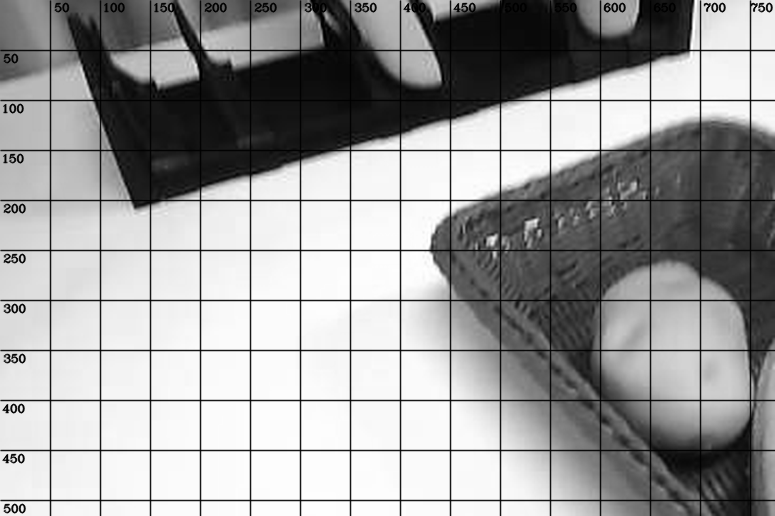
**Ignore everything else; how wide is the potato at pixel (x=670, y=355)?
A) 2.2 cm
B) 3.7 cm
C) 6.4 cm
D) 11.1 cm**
C

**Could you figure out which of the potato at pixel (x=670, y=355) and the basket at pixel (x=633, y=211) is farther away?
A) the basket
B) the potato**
A

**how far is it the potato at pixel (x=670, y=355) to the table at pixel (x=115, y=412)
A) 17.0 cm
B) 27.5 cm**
B

